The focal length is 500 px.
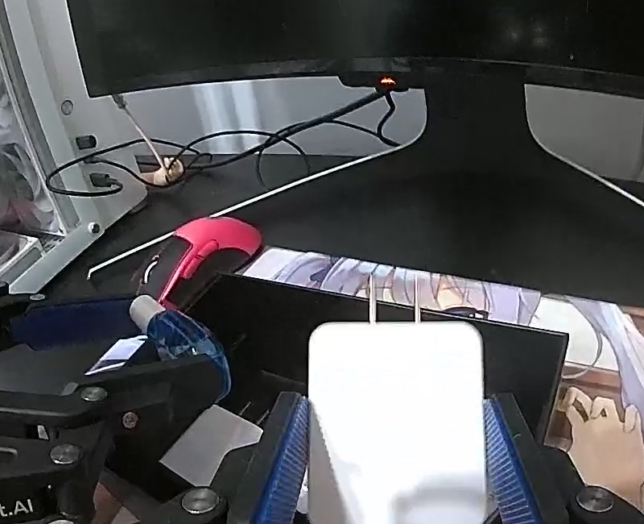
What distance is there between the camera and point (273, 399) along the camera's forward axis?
0.872ft

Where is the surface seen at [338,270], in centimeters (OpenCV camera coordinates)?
(1.2, 0.6, 35.6)

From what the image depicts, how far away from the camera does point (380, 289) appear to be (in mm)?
329

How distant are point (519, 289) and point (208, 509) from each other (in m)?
0.267

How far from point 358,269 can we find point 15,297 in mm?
236

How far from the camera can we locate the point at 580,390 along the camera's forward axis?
22.3cm

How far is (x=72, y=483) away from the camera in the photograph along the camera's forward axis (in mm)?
92

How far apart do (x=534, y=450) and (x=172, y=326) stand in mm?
132

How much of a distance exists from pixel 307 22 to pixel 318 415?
0.776 feet

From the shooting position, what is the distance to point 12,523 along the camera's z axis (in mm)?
84

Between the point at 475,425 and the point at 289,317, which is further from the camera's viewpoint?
the point at 289,317

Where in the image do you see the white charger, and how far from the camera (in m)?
(398,426), 0.112 m

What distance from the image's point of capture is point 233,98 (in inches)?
24.91

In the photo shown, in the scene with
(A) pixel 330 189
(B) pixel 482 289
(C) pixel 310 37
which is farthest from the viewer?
(A) pixel 330 189

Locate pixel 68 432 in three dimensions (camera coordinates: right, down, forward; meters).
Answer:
(-0.066, 0.042, 0.109)

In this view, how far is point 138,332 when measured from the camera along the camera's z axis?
0.199m

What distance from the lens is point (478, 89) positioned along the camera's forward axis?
1.257 ft

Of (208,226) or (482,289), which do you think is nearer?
(482,289)
